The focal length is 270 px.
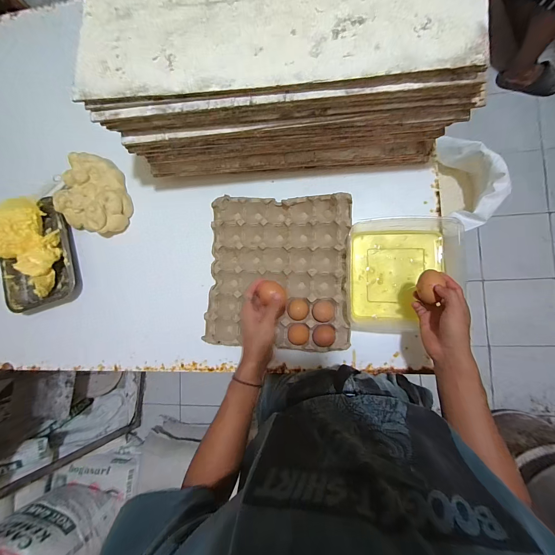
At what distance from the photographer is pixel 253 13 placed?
15.07 inches

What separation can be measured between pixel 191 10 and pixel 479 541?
2.257 feet

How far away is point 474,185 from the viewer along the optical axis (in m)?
0.898

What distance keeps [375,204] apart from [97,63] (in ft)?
1.807

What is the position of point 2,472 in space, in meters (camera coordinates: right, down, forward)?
(-1.125, 0.797, 1.102)

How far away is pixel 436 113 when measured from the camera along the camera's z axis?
409mm

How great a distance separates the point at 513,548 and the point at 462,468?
86 millimetres

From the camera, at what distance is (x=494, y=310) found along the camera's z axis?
1234 millimetres

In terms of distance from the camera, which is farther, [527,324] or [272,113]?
[527,324]

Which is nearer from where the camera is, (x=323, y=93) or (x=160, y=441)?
(x=323, y=93)

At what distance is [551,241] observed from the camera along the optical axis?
118.0 cm

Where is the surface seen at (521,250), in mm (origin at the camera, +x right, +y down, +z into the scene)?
(1154, -128, 1276)

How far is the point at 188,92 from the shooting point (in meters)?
0.395

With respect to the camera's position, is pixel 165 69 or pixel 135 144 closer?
pixel 165 69

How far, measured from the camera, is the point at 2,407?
1.254 m

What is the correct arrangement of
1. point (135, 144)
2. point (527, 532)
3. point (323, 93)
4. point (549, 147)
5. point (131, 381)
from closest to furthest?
point (527, 532) < point (323, 93) < point (135, 144) < point (549, 147) < point (131, 381)

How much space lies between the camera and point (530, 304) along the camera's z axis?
120.3cm

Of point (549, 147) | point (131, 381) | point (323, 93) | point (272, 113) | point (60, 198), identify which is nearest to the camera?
point (323, 93)

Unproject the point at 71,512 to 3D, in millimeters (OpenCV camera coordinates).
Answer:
(-839, 958, 1101)

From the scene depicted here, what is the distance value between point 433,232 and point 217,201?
0.448m

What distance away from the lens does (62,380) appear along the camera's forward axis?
118.3 cm

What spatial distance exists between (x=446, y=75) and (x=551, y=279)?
1294 millimetres

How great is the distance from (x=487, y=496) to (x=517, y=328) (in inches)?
51.36
